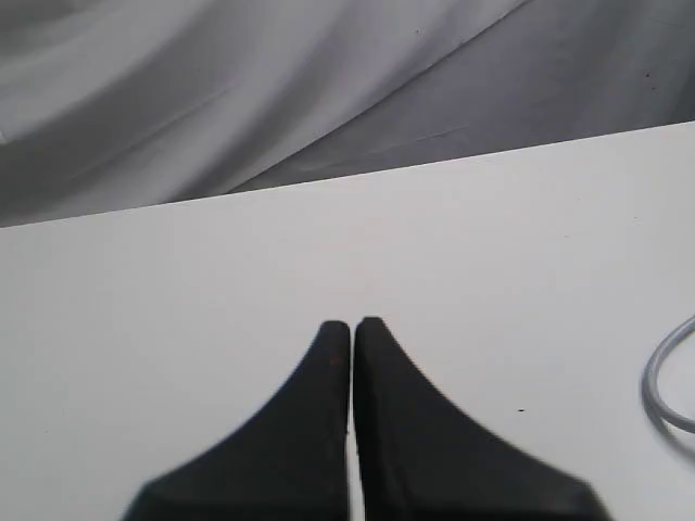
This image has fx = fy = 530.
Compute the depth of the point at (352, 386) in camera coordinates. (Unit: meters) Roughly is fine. Around 0.11 m.
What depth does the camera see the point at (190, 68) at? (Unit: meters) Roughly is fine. About 1.07 m.
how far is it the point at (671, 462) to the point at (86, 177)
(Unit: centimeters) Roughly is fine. Looks like 114 cm.
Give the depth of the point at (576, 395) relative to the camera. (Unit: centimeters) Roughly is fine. I'd estimate 34 cm.
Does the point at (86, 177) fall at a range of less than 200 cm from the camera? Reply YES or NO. YES
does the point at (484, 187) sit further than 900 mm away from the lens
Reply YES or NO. NO
